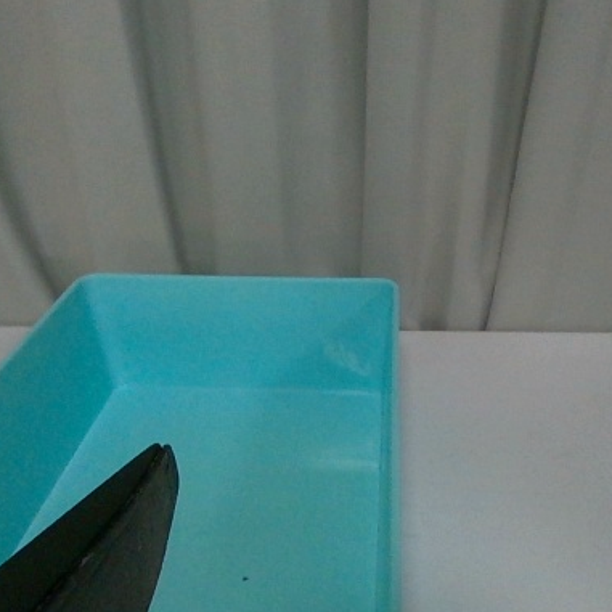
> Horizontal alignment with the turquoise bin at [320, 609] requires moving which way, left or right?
left
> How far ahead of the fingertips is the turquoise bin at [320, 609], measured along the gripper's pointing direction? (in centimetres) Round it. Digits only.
15
